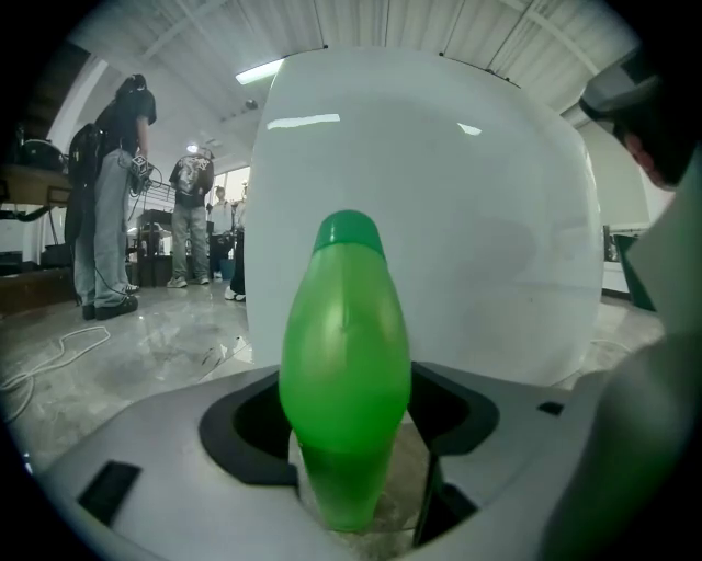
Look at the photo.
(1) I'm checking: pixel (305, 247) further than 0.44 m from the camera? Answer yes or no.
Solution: no
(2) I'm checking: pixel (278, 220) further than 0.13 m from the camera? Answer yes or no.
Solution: yes
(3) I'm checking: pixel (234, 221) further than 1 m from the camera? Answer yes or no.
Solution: yes
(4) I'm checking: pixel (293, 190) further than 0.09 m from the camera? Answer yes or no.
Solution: yes
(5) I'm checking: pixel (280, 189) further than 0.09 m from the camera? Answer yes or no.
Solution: yes
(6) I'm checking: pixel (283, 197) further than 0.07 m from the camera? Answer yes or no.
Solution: yes
